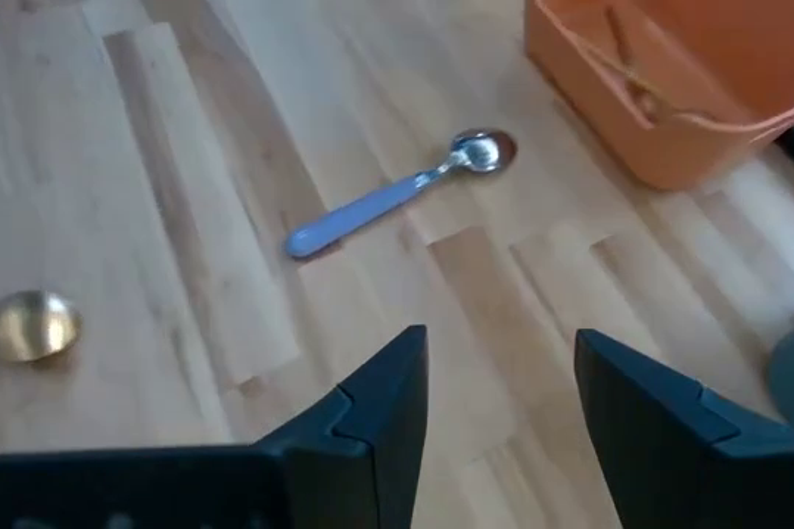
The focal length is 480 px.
Would the jaws have to travel up or down in the wrist-cam image to be aimed directly at the shiny spoon located at 483,148?

up

can u tell if the purple handle located at 360,212 is left or right of gripper

left

The gripper needs to line up with the shiny spoon located at 483,148; what side-to-side move does that take? Report lengths in mm.

left by 1 millimeter

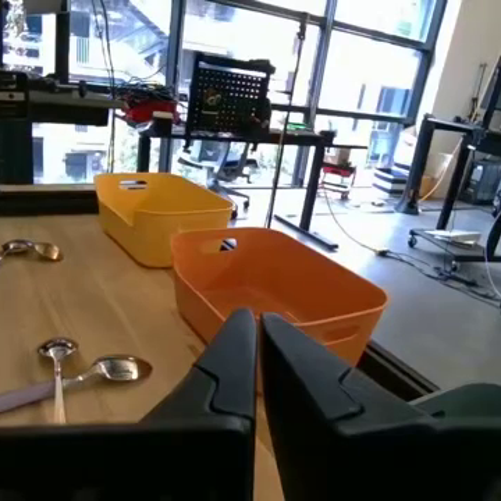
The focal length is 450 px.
Would the jaws have to travel up or down in the wrist-cam image to be aimed directly at the spoon located at 118,368?

down

can u tell if the spoon located at 118,368 is left or right of gripper

left

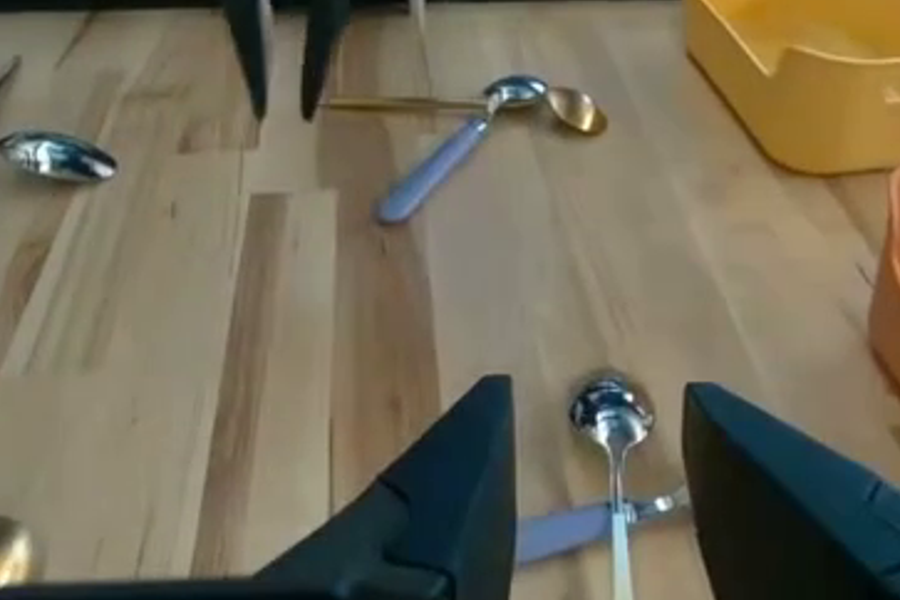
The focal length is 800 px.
Would the jaws have to travel up or down in the wrist-cam image to be aimed directly at the orange-handled spoon located at 613,420?

down

